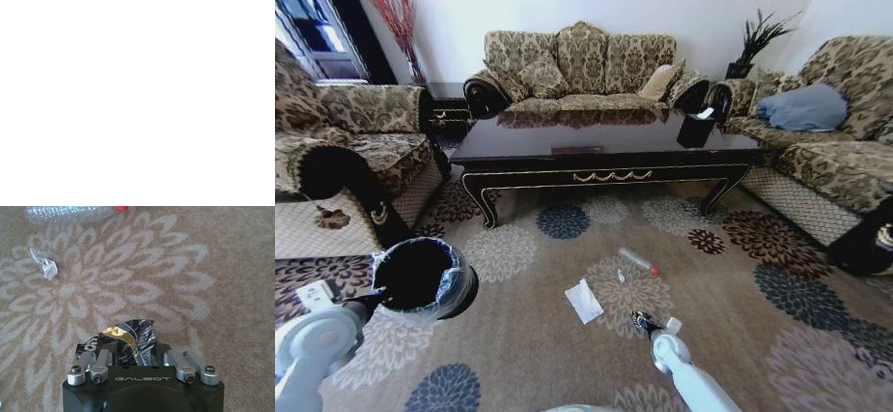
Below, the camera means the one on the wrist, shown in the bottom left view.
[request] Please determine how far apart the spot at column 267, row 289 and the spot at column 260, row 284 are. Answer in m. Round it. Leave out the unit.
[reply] 0.01
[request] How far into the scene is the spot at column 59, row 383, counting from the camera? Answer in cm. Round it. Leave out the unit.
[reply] 25
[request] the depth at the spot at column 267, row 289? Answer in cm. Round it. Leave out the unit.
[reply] 25
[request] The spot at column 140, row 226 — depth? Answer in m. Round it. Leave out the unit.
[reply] 0.37
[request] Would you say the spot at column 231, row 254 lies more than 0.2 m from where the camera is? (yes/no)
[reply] yes
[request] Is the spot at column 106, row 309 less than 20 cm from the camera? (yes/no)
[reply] no
